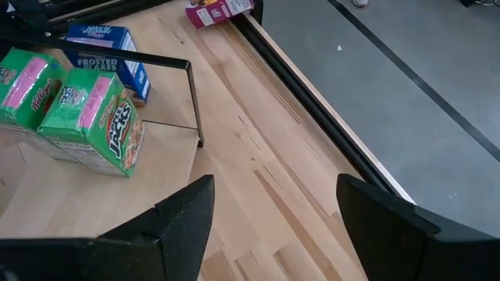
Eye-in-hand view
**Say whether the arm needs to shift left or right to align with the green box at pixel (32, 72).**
Left

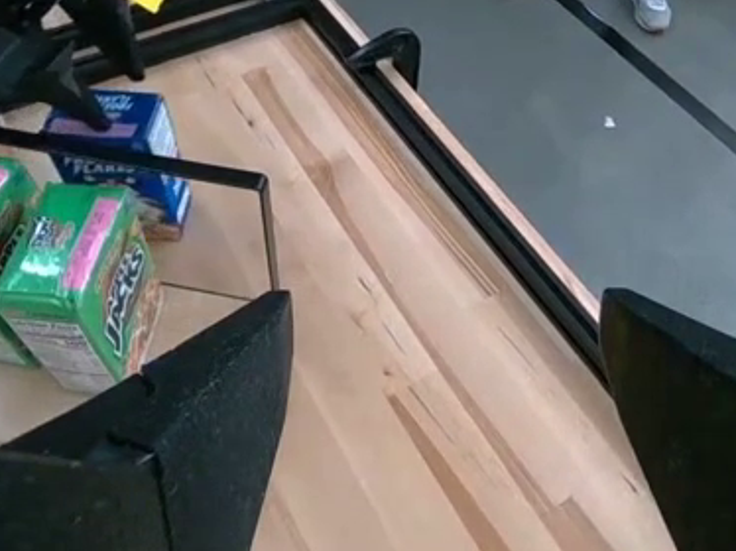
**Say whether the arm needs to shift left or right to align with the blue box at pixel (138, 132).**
Left

